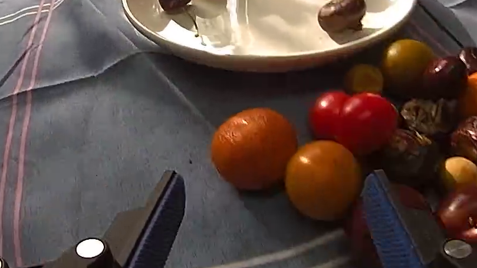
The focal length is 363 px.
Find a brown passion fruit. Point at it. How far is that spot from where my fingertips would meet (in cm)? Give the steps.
Where the fingertips would meet: at (272, 182), depth ~ 13.1 cm
Brown passion fruit: at (341, 12), depth ~ 25.5 cm
Forward = object depth - fingertip depth = 25.5 - 13.1 = 12.4 cm
Right of the fingertips ~ 4.9 cm
Down from the fingertips ~ -8.9 cm
Distance = sqrt(forward**2 + right**2 + down**2) = sqrt(12.4**2 + 4.9**2 + (-8.9)**2) = 16.0 cm
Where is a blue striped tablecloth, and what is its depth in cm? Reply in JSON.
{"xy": [41, 126], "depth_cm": 21.6}
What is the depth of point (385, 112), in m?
0.17
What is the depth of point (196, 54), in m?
0.22
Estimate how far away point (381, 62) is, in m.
0.23
